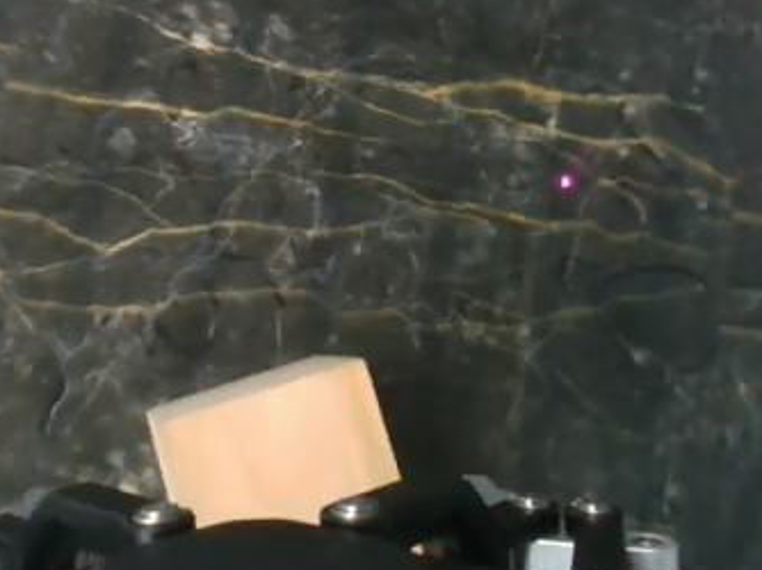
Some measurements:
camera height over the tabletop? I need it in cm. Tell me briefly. The lens's height over the tabletop is 33.7 cm.
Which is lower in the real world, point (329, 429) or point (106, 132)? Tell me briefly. Of point (329, 429) and point (106, 132), point (106, 132) is lower.
